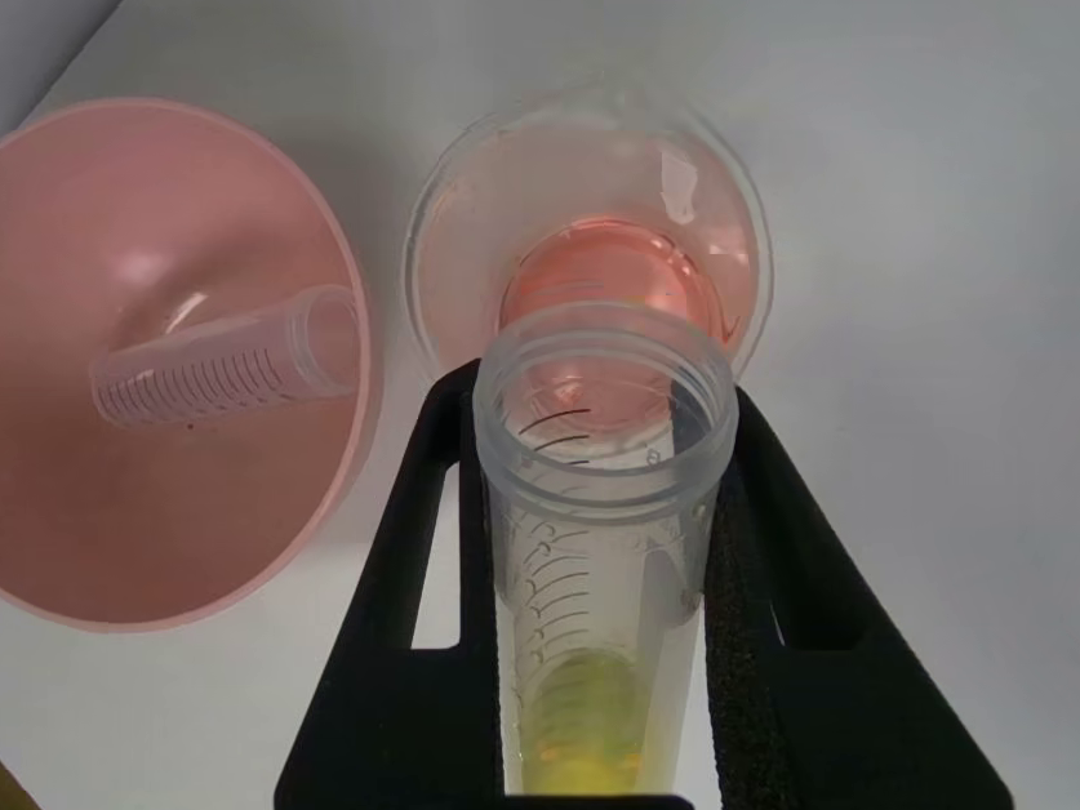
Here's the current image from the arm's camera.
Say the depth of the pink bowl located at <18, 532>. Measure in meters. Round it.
0.26 m
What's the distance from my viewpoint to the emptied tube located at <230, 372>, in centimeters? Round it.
25 cm
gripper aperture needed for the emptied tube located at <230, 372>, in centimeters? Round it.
3 cm
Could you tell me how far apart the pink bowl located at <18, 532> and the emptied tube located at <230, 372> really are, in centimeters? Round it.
8 cm
